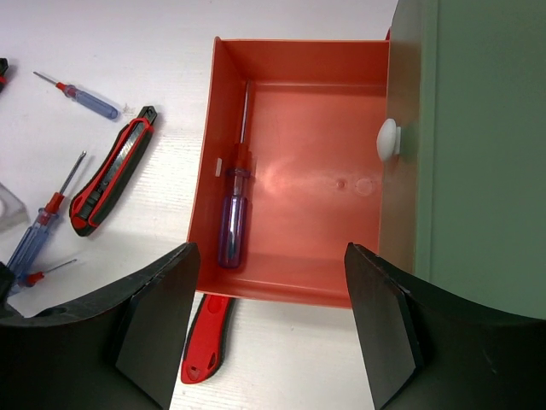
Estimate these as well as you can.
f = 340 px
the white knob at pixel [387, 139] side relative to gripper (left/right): right
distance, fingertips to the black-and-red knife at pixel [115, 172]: 0.28 meters
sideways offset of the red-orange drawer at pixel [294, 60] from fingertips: right: 0.02 meters
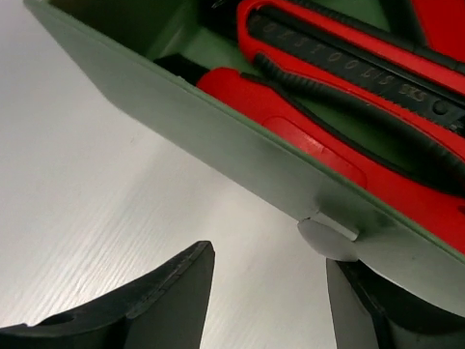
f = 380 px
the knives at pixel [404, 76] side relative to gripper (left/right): right
